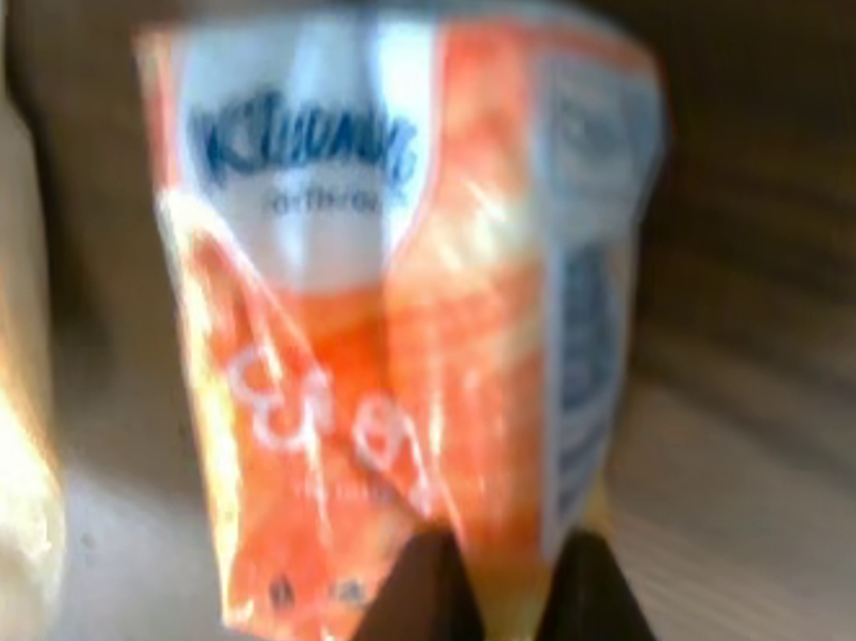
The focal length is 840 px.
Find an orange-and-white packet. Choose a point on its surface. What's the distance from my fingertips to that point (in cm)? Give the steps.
Where the fingertips would meet: pixel (492, 579), depth ≈ 9.5 cm
Orange-and-white packet: pixel (407, 140), depth ≈ 7.6 cm
Forward = object depth - fingertip depth = 7.6 - 9.5 = -1.9 cm
Right of the fingertips ≈ -0.8 cm
Down from the fingertips ≈ -4.7 cm
Straight-line distance = √(forward² + right² + down²) = √((-1.9)² + (-0.8)² + (-4.7)²) = 5.1 cm
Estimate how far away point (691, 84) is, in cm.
8.9
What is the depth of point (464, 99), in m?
0.073
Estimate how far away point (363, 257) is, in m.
0.083
